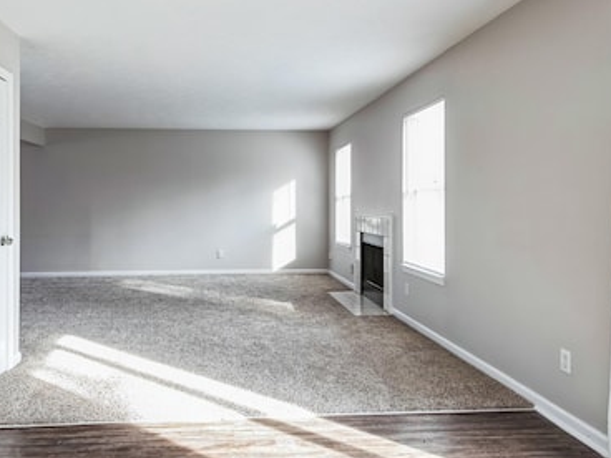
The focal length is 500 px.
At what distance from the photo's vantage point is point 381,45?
3.84m

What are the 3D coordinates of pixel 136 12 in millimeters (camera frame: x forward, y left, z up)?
(3042, 1073, 1376)

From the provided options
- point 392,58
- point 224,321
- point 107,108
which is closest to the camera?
point 392,58

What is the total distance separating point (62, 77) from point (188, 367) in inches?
121

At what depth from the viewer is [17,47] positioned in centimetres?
339

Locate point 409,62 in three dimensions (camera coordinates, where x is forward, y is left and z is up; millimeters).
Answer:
(4350, -876, 1439)

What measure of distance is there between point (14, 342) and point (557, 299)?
138 inches

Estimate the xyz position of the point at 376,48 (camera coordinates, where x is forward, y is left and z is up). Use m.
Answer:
(3.92, -0.54, 1.41)

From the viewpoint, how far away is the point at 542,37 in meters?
2.89

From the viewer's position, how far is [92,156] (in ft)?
25.6

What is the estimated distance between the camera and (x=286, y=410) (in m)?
2.87

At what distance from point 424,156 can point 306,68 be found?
1368mm

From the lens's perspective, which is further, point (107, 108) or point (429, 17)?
point (107, 108)

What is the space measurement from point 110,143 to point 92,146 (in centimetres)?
30

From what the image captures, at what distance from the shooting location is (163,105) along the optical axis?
6.03 metres

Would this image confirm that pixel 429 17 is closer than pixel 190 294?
Yes

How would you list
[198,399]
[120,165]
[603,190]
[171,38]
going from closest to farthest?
[603,190]
[198,399]
[171,38]
[120,165]

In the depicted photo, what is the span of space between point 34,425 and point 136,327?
6.84 feet

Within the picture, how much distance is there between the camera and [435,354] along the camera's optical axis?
3.99 metres

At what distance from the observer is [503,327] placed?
336 centimetres

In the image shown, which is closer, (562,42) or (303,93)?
(562,42)

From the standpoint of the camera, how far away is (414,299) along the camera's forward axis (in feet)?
15.8

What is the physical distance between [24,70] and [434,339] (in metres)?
4.33
